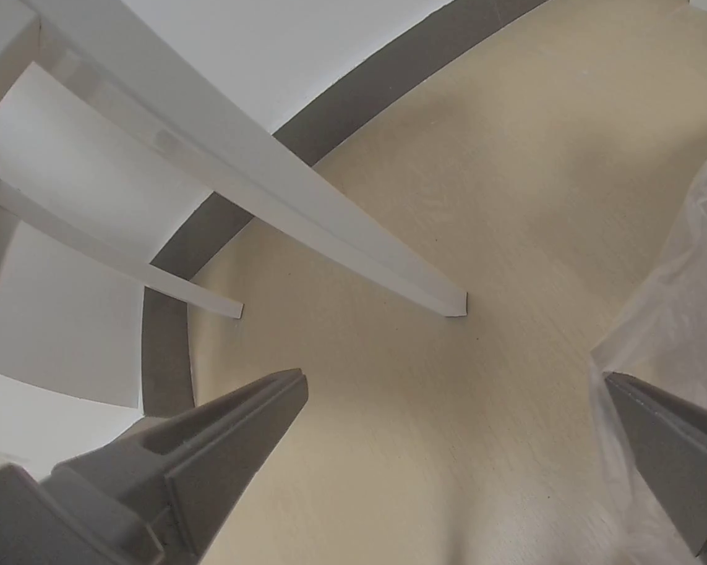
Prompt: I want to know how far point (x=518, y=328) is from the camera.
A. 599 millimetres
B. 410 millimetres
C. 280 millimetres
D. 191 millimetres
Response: C. 280 millimetres

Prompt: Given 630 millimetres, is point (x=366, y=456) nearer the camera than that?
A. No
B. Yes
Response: B. Yes

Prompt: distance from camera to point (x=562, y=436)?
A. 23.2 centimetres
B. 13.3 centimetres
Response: A. 23.2 centimetres

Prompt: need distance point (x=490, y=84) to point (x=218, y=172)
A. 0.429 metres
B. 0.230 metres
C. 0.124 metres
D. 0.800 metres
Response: A. 0.429 metres

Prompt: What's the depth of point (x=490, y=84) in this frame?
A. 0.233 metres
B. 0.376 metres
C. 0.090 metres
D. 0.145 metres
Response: B. 0.376 metres

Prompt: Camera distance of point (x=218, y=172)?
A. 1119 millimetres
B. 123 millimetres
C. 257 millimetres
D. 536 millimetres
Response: B. 123 millimetres

